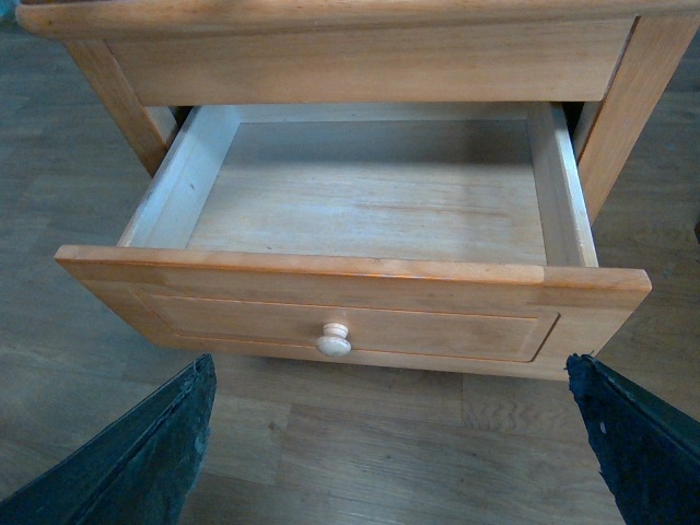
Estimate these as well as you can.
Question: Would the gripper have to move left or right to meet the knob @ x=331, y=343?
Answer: Left.

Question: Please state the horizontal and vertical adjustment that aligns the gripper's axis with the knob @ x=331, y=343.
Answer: Left 2.1cm / down 12.8cm.

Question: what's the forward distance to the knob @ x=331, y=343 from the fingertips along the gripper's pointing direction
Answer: 16.0cm.

